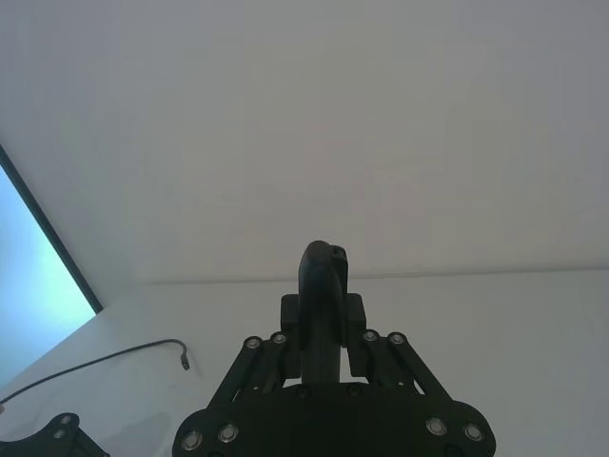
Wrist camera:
farther item, point x=235, y=152 vs point x=539, y=361:
Point x=235, y=152
point x=397, y=231 distance from lens:
546 millimetres
true distance point x=246, y=61 to point x=33, y=91:
364 millimetres
est. distance point x=383, y=440 to point x=235, y=152:
503 millimetres
